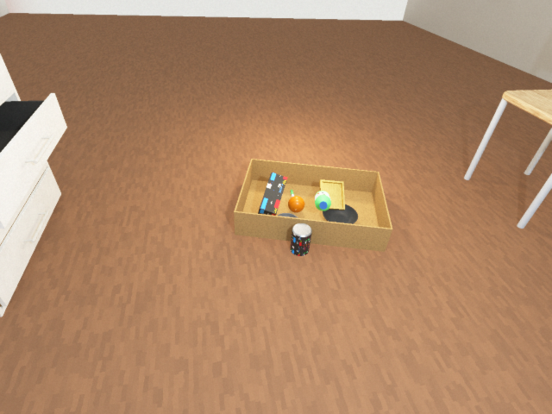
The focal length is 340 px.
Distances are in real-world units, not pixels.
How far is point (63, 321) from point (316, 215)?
0.990m

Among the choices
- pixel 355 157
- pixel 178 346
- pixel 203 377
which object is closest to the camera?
pixel 203 377

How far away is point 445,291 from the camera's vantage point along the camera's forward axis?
3.887 ft

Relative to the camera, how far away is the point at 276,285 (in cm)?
117.0

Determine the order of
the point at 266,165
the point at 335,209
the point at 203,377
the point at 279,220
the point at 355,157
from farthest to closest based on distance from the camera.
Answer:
the point at 355,157
the point at 266,165
the point at 335,209
the point at 279,220
the point at 203,377

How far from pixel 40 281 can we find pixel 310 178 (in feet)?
3.746

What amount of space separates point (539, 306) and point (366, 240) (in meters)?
0.613

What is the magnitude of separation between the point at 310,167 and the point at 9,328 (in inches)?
49.09

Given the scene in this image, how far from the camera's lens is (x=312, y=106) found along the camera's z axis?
2434mm

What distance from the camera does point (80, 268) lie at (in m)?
1.182

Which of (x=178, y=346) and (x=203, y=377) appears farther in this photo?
(x=178, y=346)

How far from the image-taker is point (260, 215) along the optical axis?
1.276 meters

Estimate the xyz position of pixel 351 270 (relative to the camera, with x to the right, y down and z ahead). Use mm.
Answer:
(279, 234, 1240)

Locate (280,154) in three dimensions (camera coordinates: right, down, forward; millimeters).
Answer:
(26, -291, 1871)

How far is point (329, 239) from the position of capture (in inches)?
51.74

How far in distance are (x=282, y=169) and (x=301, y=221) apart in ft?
1.345

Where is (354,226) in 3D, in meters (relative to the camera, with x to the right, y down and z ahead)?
(0.296, 0.073, 1.259)

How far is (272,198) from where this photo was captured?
1354 millimetres

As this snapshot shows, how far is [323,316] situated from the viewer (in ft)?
3.546

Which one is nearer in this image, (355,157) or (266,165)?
(266,165)

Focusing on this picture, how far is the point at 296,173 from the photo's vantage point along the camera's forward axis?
1.609m

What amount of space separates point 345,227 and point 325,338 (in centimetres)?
42.1

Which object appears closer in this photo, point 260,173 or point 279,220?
point 279,220
